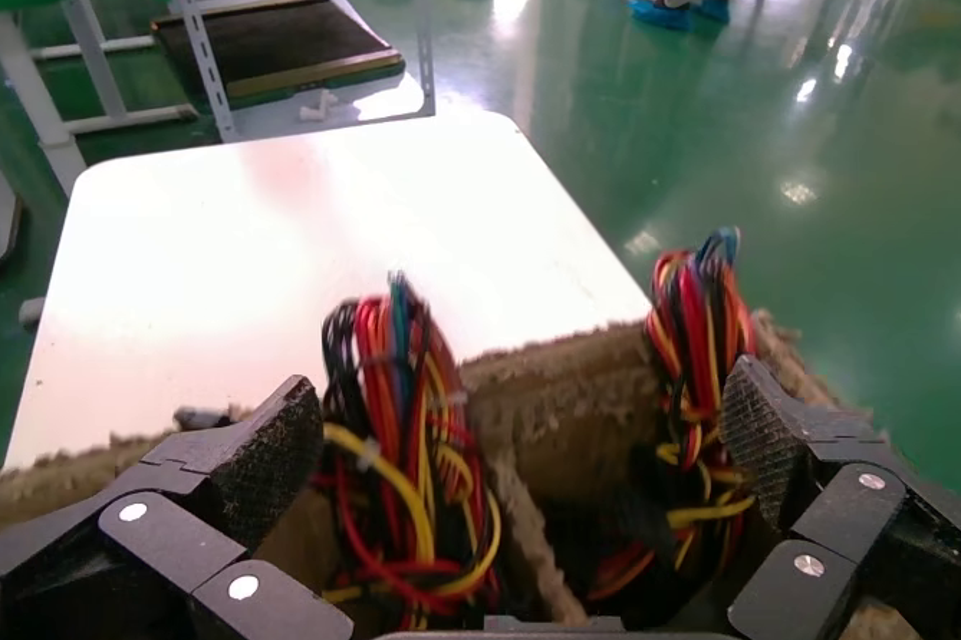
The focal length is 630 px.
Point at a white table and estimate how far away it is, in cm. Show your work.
Position in the image: (292, 243)
Edge pixels: (43, 316), (571, 196)
Size in the image = sqrt((571 - 43)**2 + (316 - 196)**2) = 541 px
Actual size ~ 59.6 cm
Depth = focal length * actual size / size in the image = 630 * 59.6 / 541 = 69.4 cm
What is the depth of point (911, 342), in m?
1.56
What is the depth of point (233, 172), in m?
0.81
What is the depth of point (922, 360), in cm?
151.7
